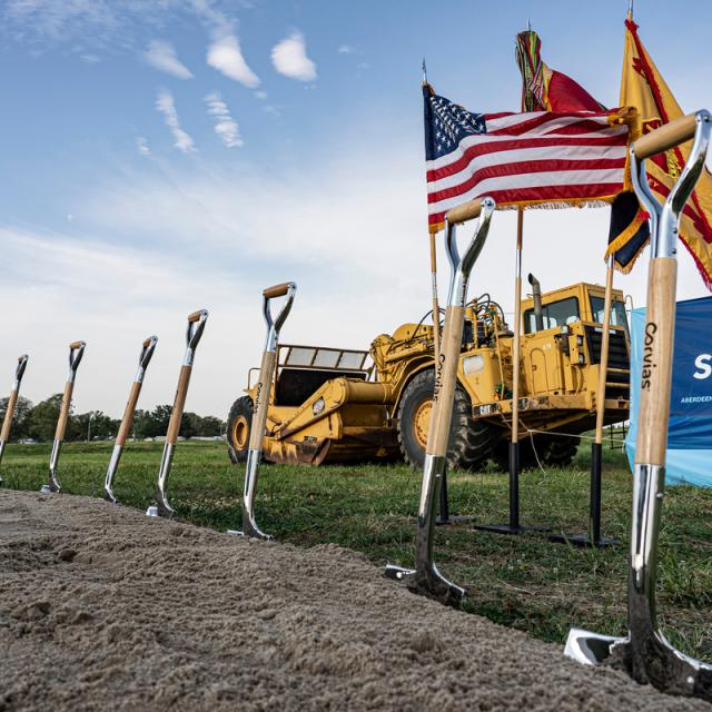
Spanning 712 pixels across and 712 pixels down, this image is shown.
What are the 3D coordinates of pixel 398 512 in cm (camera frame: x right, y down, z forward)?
(33, 119, 529)

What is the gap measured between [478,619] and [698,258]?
377cm

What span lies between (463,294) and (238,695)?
184 centimetres

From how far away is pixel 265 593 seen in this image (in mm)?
2352

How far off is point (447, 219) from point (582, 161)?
6.95ft

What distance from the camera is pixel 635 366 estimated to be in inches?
320

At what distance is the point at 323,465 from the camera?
1102 centimetres

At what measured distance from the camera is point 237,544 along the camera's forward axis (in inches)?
135

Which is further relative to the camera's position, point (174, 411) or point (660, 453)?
point (174, 411)

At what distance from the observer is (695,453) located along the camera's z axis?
26.5 feet

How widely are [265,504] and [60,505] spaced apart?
161cm

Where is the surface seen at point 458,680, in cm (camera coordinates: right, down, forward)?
(23, 73, 157)

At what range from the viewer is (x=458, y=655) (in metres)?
1.74

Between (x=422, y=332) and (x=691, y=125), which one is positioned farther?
(x=422, y=332)

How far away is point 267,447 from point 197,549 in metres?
9.47

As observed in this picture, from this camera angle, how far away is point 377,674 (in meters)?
1.60

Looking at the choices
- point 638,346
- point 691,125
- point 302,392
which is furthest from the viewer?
point 302,392

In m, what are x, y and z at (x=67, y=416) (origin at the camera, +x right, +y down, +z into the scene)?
(-3.08, 0.65, 7.42)

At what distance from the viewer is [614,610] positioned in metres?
2.74

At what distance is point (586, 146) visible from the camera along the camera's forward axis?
4.75m

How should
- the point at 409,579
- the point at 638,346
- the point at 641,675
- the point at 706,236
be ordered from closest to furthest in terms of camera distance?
the point at 641,675, the point at 409,579, the point at 706,236, the point at 638,346

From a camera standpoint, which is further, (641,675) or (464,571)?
(464,571)

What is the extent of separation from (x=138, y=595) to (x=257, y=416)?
6.26 ft
